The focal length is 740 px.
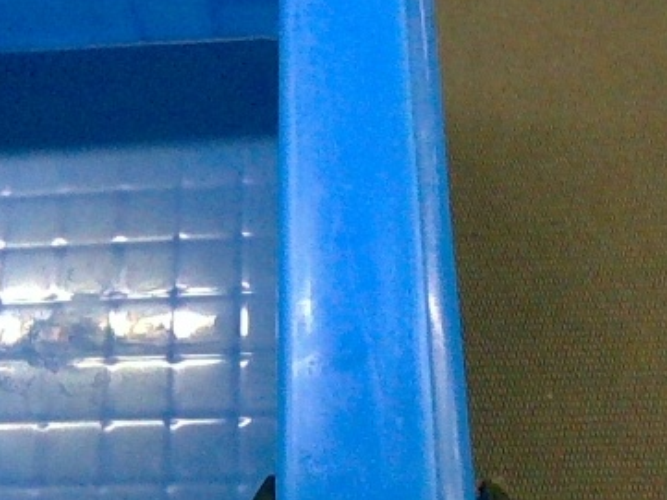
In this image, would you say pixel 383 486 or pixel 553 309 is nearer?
pixel 383 486

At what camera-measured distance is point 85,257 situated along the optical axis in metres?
0.254

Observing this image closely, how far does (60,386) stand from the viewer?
233 mm

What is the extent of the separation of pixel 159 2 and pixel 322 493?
237mm

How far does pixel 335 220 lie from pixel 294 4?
1.11 inches

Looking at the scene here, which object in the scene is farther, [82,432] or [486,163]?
[486,163]

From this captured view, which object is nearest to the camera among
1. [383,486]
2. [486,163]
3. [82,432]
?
[383,486]

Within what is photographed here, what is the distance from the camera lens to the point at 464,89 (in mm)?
309

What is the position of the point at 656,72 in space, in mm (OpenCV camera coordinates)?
(127, -69, 306)

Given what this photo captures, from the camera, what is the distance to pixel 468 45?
322mm

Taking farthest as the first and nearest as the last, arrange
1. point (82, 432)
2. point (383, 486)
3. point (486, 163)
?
point (486, 163) → point (82, 432) → point (383, 486)

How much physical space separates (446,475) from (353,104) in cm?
4.1

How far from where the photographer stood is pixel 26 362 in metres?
0.237

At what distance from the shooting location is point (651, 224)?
27.3cm

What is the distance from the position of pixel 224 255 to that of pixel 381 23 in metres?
0.171

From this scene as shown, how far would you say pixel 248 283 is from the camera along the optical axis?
245mm

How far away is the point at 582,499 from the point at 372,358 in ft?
0.608

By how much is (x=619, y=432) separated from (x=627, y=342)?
0.032 metres

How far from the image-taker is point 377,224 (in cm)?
7.7

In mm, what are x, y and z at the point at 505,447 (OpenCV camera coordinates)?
(56, 64, 239)

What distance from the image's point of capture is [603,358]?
24.9 cm

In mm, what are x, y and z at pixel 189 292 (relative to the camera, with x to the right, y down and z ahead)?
(-48, 14, 246)
